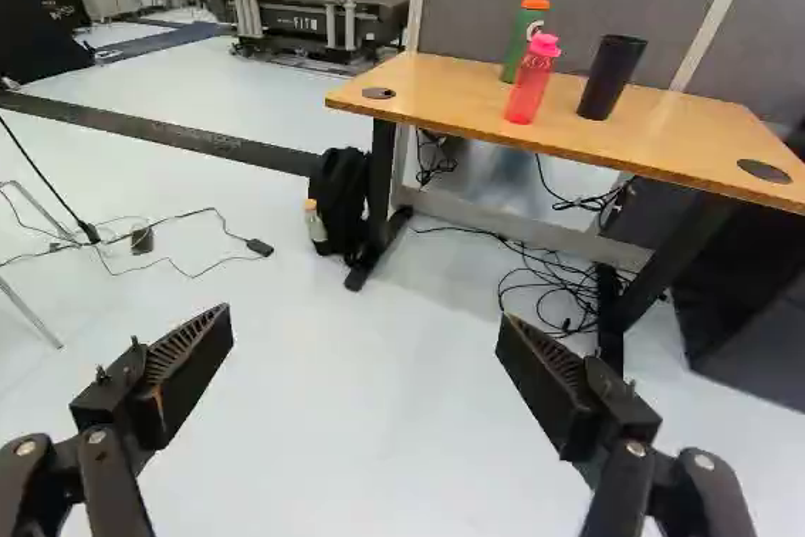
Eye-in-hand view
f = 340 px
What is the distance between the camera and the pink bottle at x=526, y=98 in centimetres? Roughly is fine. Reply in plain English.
About 74 cm from the camera.
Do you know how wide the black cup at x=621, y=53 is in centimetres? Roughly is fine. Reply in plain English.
8 cm or so.
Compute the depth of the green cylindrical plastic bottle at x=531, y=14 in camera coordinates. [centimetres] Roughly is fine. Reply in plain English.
It's about 89 cm away.
